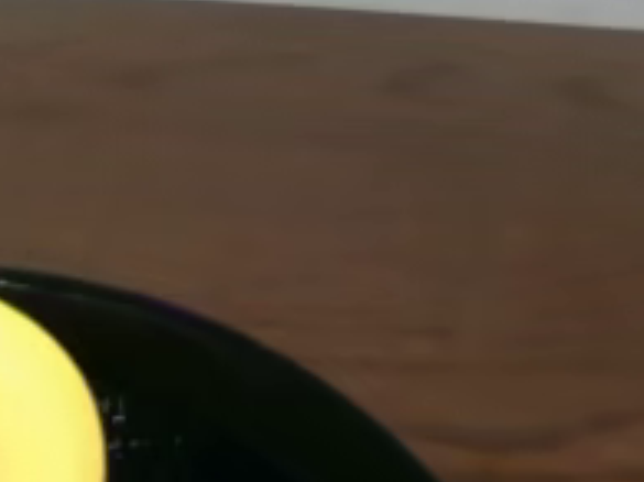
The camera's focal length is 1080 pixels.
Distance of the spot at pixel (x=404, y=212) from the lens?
0.441 m

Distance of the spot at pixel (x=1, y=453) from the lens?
0.311 m

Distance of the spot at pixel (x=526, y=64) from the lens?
0.566 m

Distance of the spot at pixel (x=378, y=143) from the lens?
0.487 m

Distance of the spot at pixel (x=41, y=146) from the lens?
0.469 m

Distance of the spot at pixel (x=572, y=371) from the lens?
0.369 m

